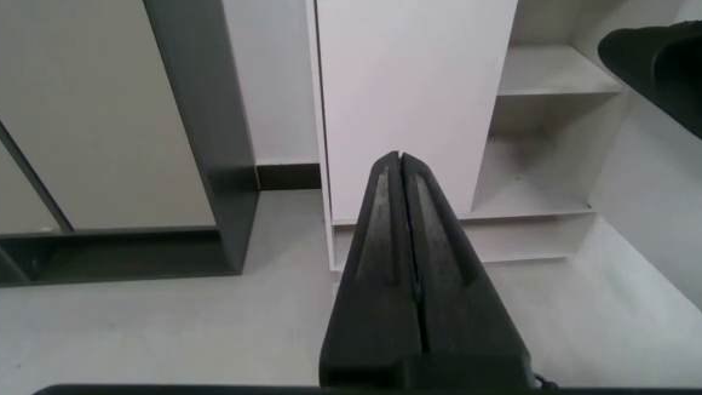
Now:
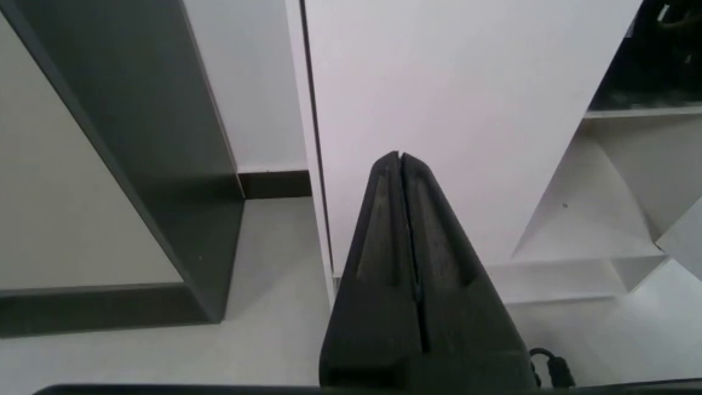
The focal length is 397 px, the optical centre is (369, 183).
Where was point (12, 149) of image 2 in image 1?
[120, 100]
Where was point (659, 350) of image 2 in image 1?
[601, 297]
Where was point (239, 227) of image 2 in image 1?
[255, 210]
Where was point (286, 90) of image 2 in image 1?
[298, 94]
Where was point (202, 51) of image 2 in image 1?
[237, 62]
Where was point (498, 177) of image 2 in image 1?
[450, 132]
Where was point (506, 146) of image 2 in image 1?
[452, 105]
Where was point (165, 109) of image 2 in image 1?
[212, 93]
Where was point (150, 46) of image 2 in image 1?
[206, 48]
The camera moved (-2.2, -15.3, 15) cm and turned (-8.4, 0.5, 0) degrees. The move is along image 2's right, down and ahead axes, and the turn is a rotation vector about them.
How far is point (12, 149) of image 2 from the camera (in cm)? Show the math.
In image 1: (120, 100)
Lens distortion: small
Corrected for the turn = (120, 100) rotated by (8.4, -0.5, 0) degrees = (104, 36)
Parallax in y = 36 - 149 = -113 px
Pixels from centre = 36 - 183 = -147 px
Depth = (focal length × move down - pixels from centre × move ahead) / parallax = (397 × (-15.3) - (-147) × 15) / (-113) = (-6074.1 - (-2205)) / (-113) = -3869.1 / (-113) = 34.2 cm
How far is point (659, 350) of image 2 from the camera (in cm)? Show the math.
In image 1: (601, 297)
Lens distortion: small
Corrected for the turn = (601, 297) rotated by (8.4, -0.5, 0) degrees = (589, 236)
Parallax in y = 236 - 350 = -114 px
Pixels from centre = 236 - 183 = 53 px
Depth = (focal length × move down - pixels from centre × move ahead) / parallax = (397 × (-15.3) - 53 × 15) / (-114) = (-6074.1 - 795) / (-114) = -6869.1 / (-114) = 60.3 cm
